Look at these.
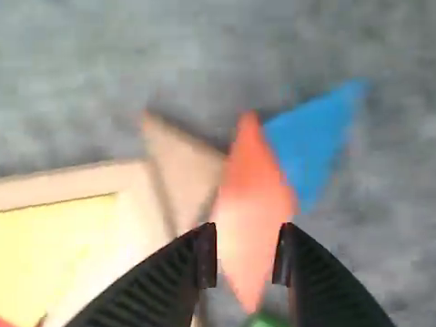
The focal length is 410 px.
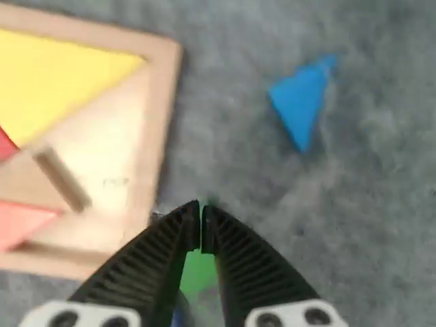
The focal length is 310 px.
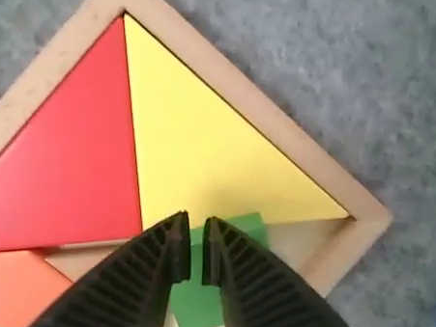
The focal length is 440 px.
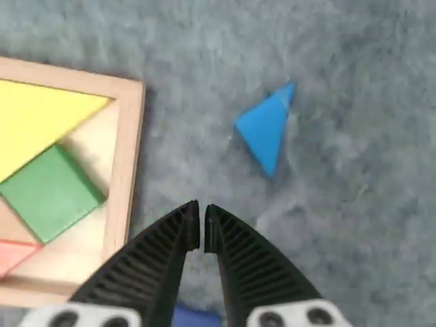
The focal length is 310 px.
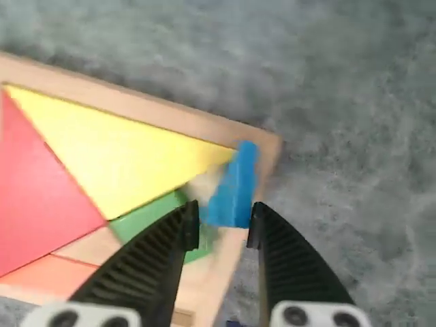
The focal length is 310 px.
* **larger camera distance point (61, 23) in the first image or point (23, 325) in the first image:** Point (23, 325) in the first image.
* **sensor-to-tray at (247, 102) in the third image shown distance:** 14.7 cm.
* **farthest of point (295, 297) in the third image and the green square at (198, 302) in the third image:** The green square at (198, 302) in the third image.
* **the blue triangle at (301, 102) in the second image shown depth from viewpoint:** 14.3 cm.
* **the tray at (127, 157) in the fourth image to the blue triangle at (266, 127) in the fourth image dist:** 7.1 cm.
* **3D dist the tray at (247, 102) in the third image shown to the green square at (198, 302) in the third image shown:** 6.9 cm.
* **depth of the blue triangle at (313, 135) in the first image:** 13.3 cm.
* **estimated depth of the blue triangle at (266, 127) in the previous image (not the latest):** 15.4 cm.
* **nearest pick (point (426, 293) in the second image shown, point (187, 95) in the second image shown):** Point (187, 95) in the second image shown.
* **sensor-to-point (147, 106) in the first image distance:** 14.4 cm.
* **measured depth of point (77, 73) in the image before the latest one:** 14.9 cm.
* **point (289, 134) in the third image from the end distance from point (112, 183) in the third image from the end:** 6.3 cm.
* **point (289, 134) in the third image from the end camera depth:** 15.0 cm.
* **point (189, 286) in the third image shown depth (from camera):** 14.5 cm.
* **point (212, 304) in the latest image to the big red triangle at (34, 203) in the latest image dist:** 10.4 cm.
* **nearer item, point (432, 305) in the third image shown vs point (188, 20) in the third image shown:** Point (188, 20) in the third image shown.
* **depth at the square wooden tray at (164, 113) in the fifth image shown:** 13.3 cm.
